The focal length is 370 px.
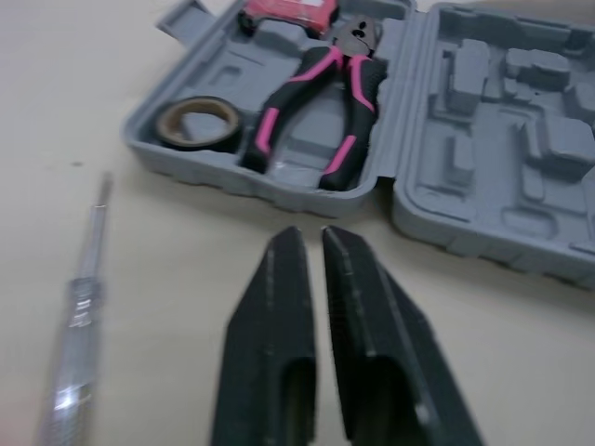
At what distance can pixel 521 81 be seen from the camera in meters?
0.231

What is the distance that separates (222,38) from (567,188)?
0.758ft

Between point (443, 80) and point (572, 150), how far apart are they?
85 mm

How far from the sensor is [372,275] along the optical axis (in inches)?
2.74

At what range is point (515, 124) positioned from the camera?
20.6cm

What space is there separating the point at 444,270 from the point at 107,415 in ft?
0.461

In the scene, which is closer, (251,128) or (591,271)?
(591,271)

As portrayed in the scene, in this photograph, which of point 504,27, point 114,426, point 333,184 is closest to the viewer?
point 114,426

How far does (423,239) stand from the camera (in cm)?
16.1

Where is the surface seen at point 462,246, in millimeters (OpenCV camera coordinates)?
(71, 10, 156)

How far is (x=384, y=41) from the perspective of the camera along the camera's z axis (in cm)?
24.6

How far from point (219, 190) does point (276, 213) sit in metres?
0.033

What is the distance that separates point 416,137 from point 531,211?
0.064 metres

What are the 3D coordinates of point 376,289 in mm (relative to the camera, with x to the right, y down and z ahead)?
(14, 12, 67)

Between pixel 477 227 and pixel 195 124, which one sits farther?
pixel 195 124

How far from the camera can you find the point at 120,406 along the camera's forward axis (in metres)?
0.128

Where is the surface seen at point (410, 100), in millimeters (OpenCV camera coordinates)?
(65, -70, 209)

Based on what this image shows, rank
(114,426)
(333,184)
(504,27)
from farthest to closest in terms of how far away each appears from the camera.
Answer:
(504,27) > (333,184) > (114,426)

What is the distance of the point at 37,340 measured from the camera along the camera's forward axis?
0.142 metres

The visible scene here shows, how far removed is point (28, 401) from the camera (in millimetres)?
129

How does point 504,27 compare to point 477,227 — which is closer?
point 477,227

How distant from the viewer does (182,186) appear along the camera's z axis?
18.8 cm

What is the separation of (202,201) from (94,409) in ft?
0.319
